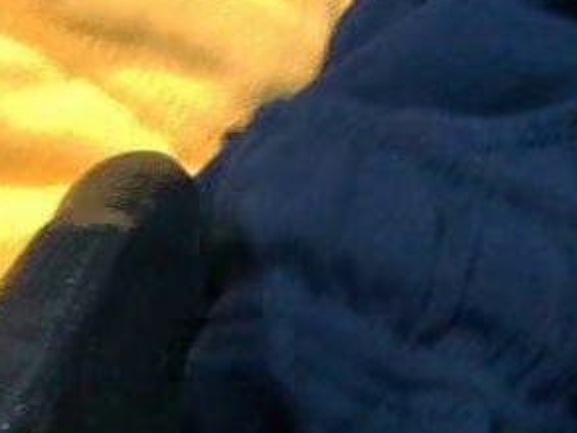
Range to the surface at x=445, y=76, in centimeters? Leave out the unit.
15.3
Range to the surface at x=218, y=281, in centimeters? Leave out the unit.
11.8
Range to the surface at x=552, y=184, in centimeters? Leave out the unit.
13.7
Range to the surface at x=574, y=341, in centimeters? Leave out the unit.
12.5
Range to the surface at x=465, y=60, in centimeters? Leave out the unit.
15.6
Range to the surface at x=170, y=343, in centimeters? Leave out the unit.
9.0
